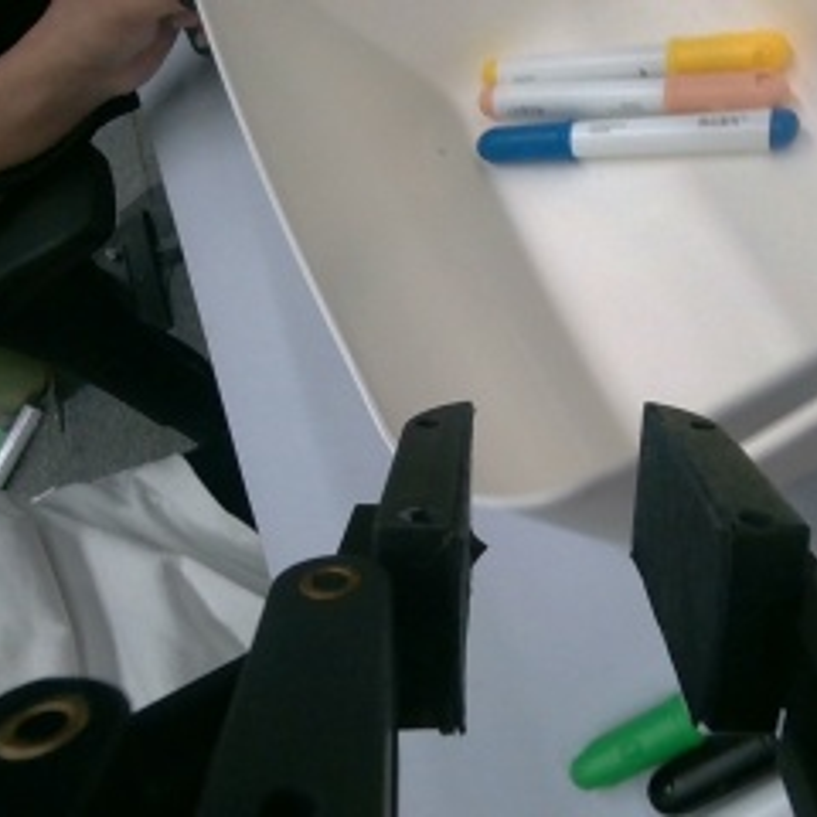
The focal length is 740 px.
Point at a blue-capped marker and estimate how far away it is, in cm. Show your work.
Position in the image: (747, 131)
Edge pixels: (477, 144), (797, 129)
Apparent span = √((797 - 477)² + (144 - 129)²) = 320 px
True span ≈ 13.2 cm
Depth = focal length · true span / apparent span = 740 · 13.2 / 320 = 30.5 cm
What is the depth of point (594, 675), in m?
0.273
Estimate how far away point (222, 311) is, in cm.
39.6
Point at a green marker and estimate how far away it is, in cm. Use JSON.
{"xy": [655, 737], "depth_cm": 24.9}
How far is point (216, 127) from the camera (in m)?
0.438
